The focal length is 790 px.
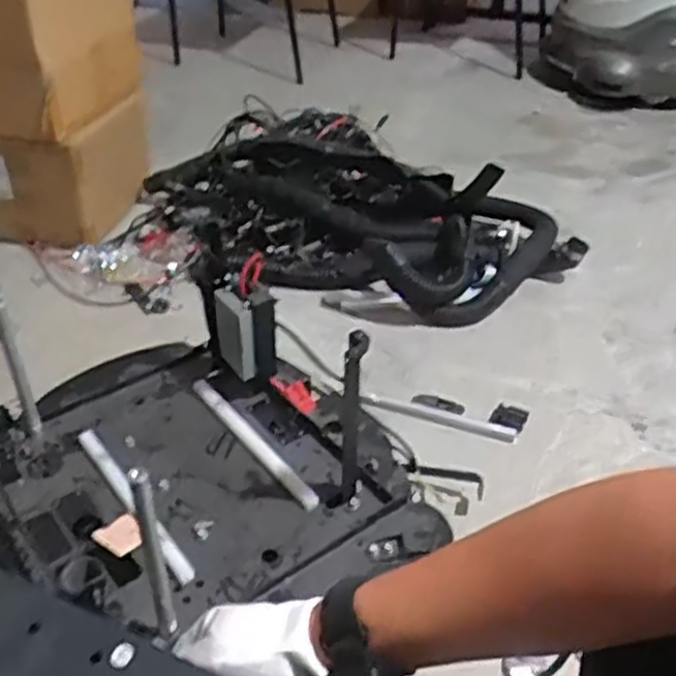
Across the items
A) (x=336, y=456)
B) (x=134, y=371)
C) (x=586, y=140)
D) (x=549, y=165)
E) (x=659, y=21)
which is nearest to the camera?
(x=336, y=456)

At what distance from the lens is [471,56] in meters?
2.711

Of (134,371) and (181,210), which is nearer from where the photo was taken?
(134,371)

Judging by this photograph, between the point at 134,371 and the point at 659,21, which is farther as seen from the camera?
the point at 659,21

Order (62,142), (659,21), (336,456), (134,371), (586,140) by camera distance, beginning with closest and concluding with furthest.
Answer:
(336,456)
(134,371)
(62,142)
(586,140)
(659,21)

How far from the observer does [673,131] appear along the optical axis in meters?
2.355

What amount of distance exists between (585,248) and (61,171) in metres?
1.066

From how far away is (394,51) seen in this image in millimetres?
2605

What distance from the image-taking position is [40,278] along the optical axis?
1626mm

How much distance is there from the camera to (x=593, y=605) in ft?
1.276

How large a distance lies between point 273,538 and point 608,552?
639mm

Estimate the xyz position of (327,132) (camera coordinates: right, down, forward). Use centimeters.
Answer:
(-2.4, -45.3, 173.8)

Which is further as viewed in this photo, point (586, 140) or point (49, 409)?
point (586, 140)

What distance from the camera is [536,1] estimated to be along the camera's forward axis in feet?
8.433

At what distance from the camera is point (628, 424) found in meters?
1.303

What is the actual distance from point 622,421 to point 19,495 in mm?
926

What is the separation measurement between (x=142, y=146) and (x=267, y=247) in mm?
448

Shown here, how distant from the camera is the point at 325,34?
2.492m

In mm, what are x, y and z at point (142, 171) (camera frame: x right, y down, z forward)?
(-453, -386, 1820)

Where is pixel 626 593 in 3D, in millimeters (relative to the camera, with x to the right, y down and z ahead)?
(138, 123, 379)

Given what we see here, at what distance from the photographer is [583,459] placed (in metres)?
1.252

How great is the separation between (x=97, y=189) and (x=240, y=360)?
68.7 centimetres

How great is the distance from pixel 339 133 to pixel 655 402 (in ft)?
2.851
